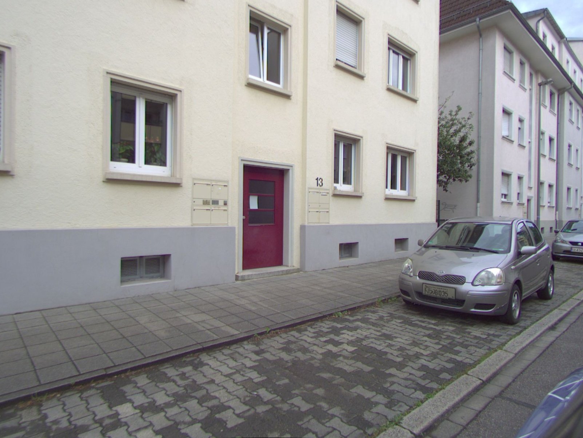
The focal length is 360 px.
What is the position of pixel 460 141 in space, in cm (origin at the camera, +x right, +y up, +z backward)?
(838, 374, -1864)

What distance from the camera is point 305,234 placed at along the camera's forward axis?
27.1 ft

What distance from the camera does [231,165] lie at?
23.0ft

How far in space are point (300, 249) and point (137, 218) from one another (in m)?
3.86

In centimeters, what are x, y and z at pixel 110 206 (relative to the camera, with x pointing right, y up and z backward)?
(-274, 18, -532)

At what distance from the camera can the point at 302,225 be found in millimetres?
8283

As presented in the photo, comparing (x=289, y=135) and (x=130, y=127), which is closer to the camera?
(x=289, y=135)

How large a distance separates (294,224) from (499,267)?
414 cm

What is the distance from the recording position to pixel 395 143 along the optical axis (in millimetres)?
10924

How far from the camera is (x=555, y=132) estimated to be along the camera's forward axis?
1002 inches

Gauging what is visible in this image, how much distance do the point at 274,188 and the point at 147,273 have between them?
11.1 ft

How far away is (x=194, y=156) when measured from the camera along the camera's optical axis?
20.7 feet

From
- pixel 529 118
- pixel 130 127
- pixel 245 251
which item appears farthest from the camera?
pixel 529 118

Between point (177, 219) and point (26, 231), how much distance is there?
2174 mm

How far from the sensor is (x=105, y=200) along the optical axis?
526 centimetres

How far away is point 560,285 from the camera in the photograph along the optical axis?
27.3ft

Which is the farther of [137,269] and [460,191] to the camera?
[460,191]

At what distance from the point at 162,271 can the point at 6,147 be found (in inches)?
111

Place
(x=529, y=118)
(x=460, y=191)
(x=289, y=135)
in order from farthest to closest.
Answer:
1. (x=529, y=118)
2. (x=460, y=191)
3. (x=289, y=135)

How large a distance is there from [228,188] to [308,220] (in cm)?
231

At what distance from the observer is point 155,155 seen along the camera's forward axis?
19.9ft

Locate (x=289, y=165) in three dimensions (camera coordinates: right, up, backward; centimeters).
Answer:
(-6, 115, -810)

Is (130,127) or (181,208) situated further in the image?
(130,127)
